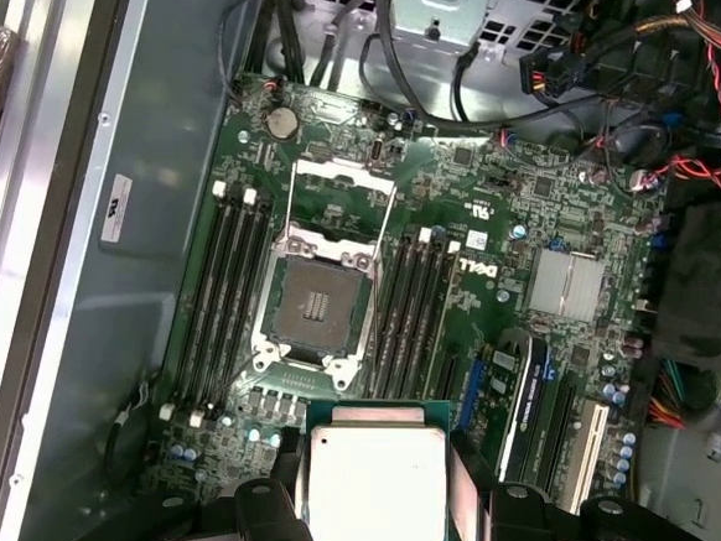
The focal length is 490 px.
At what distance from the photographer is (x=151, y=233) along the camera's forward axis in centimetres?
26.1

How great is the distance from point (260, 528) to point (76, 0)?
1.309ft

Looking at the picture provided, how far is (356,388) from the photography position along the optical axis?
1.074 ft

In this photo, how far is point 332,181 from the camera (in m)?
0.331

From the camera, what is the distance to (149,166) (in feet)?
0.781

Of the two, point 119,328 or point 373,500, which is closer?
point 373,500

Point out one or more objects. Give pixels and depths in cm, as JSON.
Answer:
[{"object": "cpu cover", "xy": [341, 191], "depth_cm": 33.1}]

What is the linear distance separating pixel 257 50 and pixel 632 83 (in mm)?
240

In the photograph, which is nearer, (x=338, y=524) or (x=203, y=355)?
(x=338, y=524)

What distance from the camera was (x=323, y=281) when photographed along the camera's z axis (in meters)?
0.324

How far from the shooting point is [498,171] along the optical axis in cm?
33.6

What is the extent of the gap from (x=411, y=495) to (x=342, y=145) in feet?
0.796

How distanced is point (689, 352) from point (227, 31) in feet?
1.087

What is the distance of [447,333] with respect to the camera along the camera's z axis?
0.332m

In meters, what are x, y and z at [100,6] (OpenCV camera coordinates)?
(-0.095, -0.096, 0.177)

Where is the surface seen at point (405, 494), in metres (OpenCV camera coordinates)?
(0.013, 0.067, 0.144)

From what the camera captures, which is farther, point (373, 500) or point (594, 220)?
point (594, 220)

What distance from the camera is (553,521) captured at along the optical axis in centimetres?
10.4
